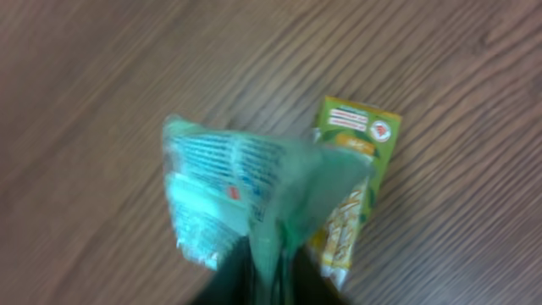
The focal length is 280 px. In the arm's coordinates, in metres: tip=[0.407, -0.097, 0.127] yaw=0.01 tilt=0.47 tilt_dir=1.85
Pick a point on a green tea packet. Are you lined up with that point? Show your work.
Green tea packet: at (358, 127)
Spot straight below the gripper: (290, 197)
Gap right in the image ≈ 0.049 m
Gap up in the image ≈ 0.055 m
Image right, in the arm's axes = (cos(yaw), sin(yaw)) = (cos(0.01), sin(0.01)) = (1.000, 0.010)
Image up, in the arm's axes = (-sin(yaw), cos(yaw)) = (-0.010, 1.000)
Move = gap right × image right + gap up × image up = 0.049 × (1.000, 0.010) + 0.055 × (-0.010, 1.000) = (0.048, 0.055) m
Target = tip + move = (0.407, -0.097) + (0.048, 0.055) = (0.455, -0.042) m
Distance to move = √(0.048² + 0.055²) = 0.073 m
Lined up (within 0.02 m)? 0.073 ≥ 0.02, so no
